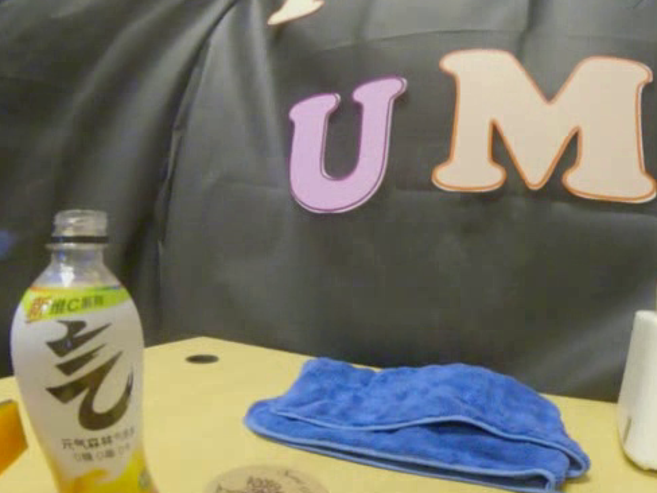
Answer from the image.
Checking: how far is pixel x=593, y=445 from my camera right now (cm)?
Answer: 35
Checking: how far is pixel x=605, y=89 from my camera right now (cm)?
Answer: 60
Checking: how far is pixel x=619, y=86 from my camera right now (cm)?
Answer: 59
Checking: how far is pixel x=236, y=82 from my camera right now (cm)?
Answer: 110
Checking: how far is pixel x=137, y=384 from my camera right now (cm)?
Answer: 18
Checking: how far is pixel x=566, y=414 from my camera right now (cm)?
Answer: 46
